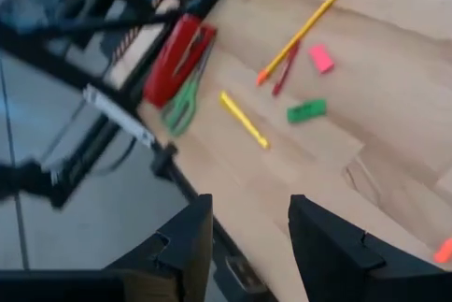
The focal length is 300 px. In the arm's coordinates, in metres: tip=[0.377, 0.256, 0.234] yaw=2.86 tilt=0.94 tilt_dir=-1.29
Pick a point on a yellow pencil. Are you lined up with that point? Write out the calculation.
Yellow pencil: at (224, 97)
Spot straight below the gripper: (386, 253)
Offset right in the picture ≈ -0.187 m
Offset up in the picture ≈ 0.243 m
Picture right, in the arm's axes = (cos(yaw), sin(yaw)) = (cos(2.86), sin(2.86)) = (-0.961, 0.278)
Picture up, in the arm's axes = (-sin(yaw), cos(yaw)) = (-0.278, -0.961)
Move = offset right · picture right + offset up · picture up = -0.187 · (-0.961, 0.278) + 0.243 · (-0.278, -0.961) = (0.112, -0.286) m
Goal = tip + move = (0.377, 0.256) + (0.112, -0.286) = (0.489, -0.030) m
Length of the move = √(0.112² + (-0.286)²) = 0.307 m
Lined up (within 0.02 m)? 0.307 ≥ 0.02, so no
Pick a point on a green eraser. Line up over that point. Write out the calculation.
Green eraser: at (312, 109)
Spot straight below the gripper: (386, 253)
Offset right in the picture ≈ -0.054 m
Offset up in the picture ≈ 0.178 m
Picture right, in the arm's axes = (cos(yaw), sin(yaw)) = (cos(2.86), sin(2.86)) = (-0.961, 0.278)
Picture up, in the arm's axes = (-sin(yaw), cos(yaw)) = (-0.278, -0.961)
Move = offset right · picture right + offset up · picture up = -0.054 · (-0.961, 0.278) + 0.178 · (-0.278, -0.961) = (0.002, -0.186) m
Goal = tip + move = (0.377, 0.256) + (0.002, -0.186) = (0.379, 0.070) m
Length of the move = √(0.002² + (-0.186)²) = 0.186 m
Lined up before the move (within 0.02 m)? 0.186 ≥ 0.02, so no
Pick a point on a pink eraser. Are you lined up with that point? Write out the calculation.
Pink eraser: at (324, 64)
Spot straight below the gripper: (386, 253)
Offset right in the picture ≈ -0.030 m
Offset up in the picture ≈ 0.240 m
Picture right, in the arm's axes = (cos(yaw), sin(yaw)) = (cos(2.86), sin(2.86)) = (-0.961, 0.278)
Picture up, in the arm's axes = (-sin(yaw), cos(yaw)) = (-0.278, -0.961)
Move = offset right · picture right + offset up · picture up = -0.030 · (-0.961, 0.278) + 0.240 · (-0.278, -0.961) = (-0.038, -0.239) m
Goal = tip + move = (0.377, 0.256) + (-0.038, -0.239) = (0.339, 0.017) m
Length of the move = √((-0.038)² + (-0.239)²) = 0.242 m
Lined up (within 0.02 m)? 0.242 ≥ 0.02, so no
